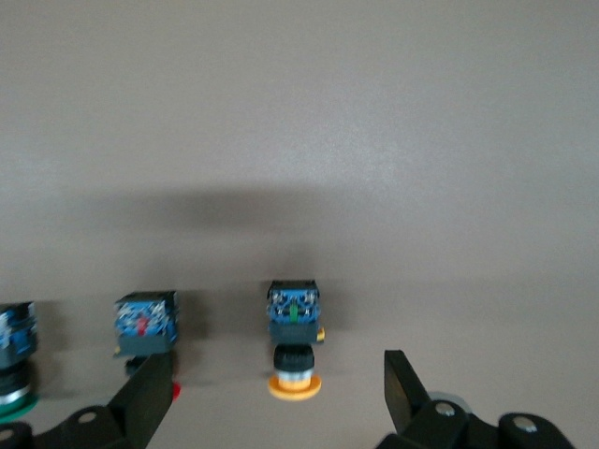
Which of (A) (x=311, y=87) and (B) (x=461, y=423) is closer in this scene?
(B) (x=461, y=423)

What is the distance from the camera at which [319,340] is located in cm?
24.9

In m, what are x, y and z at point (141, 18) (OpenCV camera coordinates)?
(-0.110, -0.143, 0.247)

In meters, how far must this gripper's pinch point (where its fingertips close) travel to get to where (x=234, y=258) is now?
0.117

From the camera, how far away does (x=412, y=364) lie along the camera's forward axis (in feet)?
0.923

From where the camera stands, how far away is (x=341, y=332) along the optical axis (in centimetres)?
27.7

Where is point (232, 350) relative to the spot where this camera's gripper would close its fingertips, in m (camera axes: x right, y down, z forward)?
(-0.042, 0.036, 0.113)

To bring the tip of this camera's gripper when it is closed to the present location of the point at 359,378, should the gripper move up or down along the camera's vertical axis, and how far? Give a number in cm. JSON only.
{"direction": "down", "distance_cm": 5.9}

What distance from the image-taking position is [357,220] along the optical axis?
10.52 inches

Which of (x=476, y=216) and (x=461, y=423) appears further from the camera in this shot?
(x=476, y=216)

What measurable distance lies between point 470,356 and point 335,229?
147mm

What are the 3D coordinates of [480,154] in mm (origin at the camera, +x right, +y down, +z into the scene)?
(131, -52, 264)

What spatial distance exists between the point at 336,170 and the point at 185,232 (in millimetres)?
119

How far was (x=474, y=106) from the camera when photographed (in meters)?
0.260

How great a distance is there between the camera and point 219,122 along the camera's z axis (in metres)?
0.256

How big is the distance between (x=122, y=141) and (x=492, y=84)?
10.56 inches

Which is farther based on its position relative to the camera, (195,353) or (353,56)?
(195,353)

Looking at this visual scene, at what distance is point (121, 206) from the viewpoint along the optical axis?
261 millimetres

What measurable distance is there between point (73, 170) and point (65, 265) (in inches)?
2.75

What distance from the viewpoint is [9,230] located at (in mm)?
261

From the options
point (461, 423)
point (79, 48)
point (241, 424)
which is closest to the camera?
point (461, 423)

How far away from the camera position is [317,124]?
258 mm

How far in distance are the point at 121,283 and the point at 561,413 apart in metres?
0.360

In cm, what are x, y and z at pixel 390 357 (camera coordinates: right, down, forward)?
(3.5, 5.1, 14.1)

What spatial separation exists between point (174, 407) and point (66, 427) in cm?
20.4

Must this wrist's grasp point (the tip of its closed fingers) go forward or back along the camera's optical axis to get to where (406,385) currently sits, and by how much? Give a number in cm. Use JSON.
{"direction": "back", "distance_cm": 4.5}

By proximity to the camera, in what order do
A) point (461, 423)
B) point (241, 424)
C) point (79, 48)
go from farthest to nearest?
point (241, 424)
point (79, 48)
point (461, 423)
